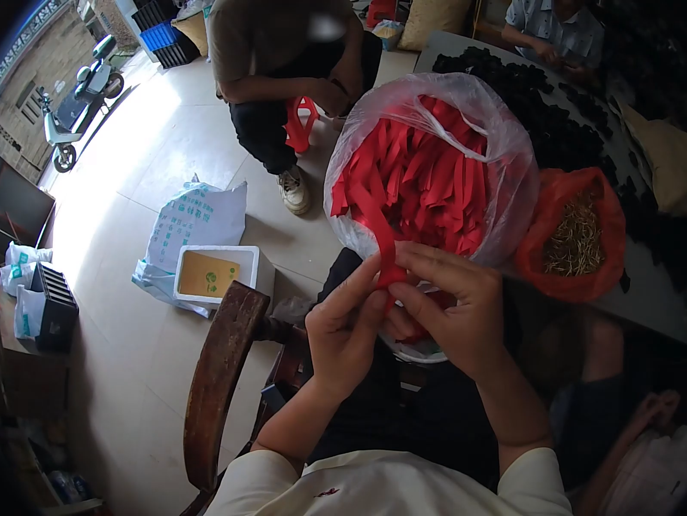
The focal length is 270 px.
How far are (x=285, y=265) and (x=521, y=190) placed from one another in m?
0.874

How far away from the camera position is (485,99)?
26.3 centimetres

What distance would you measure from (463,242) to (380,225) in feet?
0.572

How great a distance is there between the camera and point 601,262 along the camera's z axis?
0.275 meters

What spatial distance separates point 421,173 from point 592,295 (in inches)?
12.72

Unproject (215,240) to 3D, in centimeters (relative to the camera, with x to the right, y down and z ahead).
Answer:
(-53.4, -7.4, 100.6)

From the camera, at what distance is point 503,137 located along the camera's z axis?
0.222 metres

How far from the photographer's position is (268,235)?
105.2cm

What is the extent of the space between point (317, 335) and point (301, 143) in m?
1.068

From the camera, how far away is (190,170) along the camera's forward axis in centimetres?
123.5

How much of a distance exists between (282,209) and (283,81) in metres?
0.555

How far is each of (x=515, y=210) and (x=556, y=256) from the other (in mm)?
120

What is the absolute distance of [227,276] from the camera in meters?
0.881

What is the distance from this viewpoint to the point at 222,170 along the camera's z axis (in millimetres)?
1194

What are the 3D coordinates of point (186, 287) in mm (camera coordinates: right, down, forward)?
(-518, 97, 757)

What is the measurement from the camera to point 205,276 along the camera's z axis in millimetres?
815

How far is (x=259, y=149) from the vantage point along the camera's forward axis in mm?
748

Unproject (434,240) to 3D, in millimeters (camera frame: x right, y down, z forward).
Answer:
(123, -24, 342)
